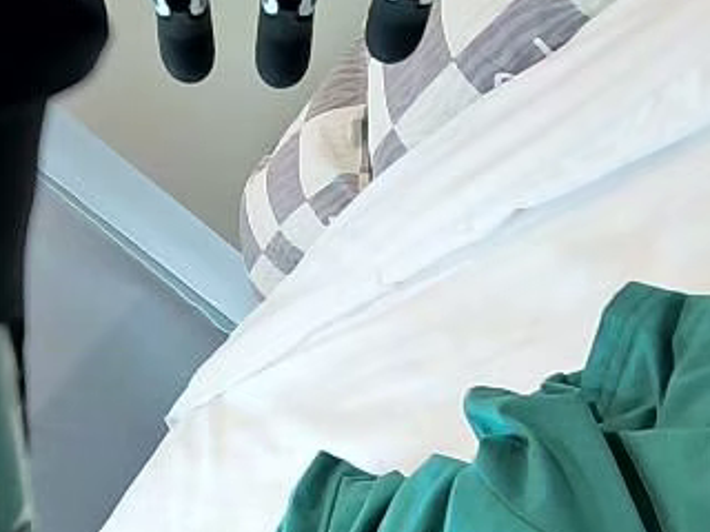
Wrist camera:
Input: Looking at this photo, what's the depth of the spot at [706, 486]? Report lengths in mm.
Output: Approximately 185 millimeters.
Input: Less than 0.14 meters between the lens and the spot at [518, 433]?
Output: no
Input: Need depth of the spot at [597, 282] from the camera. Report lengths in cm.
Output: Close to 32.1 centimeters.
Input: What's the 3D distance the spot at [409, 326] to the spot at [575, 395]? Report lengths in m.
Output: Around 0.240 meters.
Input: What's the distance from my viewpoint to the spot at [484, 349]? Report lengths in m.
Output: It's 0.369 meters away.
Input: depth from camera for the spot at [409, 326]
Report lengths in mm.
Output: Depth: 463 millimeters.
